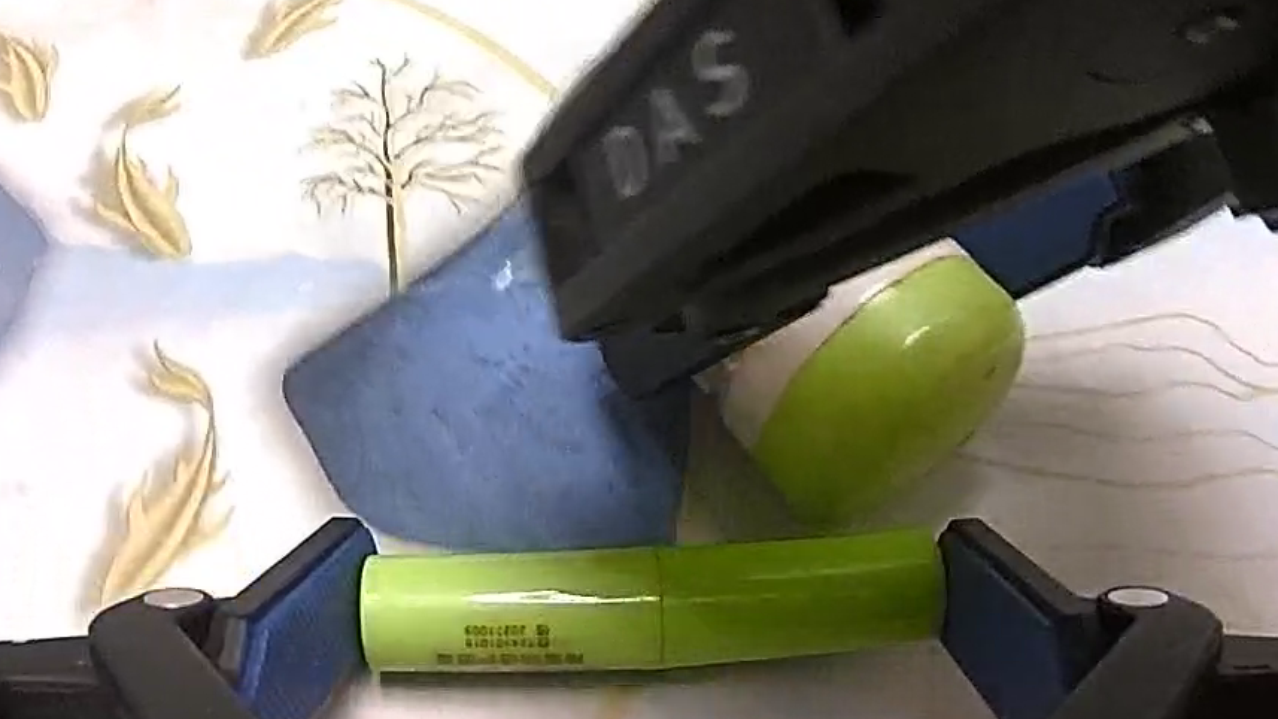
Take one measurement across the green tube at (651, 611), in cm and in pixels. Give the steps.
True span: about 1.6 cm
Endpoints: (649, 547), (654, 668)
Apparent span = sqrt((654 - 649)^2 + (668 - 547)^2) = 121 px
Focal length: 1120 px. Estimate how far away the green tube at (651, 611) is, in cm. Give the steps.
Distance from the camera = focal length * true span / apparent span = 1120 * 1.6 / 121 = 14.8 cm
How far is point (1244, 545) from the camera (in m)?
0.185
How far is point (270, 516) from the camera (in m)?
0.166
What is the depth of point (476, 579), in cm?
13.6
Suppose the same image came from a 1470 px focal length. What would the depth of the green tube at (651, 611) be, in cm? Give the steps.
Distance from the camera = focal length * true span / apparent span = 1470 * 1.6 / 121 = 19.4 cm
